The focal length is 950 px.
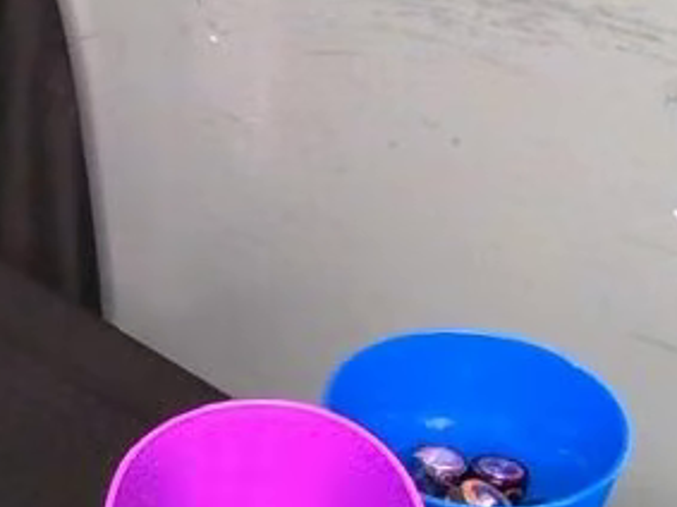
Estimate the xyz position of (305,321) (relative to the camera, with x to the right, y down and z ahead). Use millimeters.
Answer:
(-32, 62, 861)

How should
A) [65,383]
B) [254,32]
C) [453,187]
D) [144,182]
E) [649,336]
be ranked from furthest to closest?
[144,182]
[254,32]
[453,187]
[649,336]
[65,383]

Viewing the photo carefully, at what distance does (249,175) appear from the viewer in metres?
0.837

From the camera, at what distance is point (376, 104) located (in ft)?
2.323

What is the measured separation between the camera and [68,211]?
3.198 feet

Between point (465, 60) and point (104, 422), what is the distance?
34.2 cm

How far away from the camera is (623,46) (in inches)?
22.41

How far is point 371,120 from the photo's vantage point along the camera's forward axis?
2.355 ft

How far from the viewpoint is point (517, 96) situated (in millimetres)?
628

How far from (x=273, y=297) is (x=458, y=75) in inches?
12.26

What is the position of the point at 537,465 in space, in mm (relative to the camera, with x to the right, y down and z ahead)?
(46, 50, 234)

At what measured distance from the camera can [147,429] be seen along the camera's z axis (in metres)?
0.462

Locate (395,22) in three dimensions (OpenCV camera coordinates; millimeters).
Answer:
(38, -161, 668)

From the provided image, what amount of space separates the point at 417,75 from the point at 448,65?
2.7 centimetres

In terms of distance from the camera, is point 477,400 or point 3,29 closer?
point 477,400

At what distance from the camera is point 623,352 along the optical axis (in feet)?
2.133

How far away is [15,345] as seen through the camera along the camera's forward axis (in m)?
0.518

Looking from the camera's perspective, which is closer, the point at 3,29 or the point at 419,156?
the point at 419,156

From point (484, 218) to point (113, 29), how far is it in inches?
16.72

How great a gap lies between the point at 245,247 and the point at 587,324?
33.6 cm

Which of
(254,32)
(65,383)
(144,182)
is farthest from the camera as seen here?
(144,182)

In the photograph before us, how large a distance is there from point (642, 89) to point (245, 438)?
464 mm
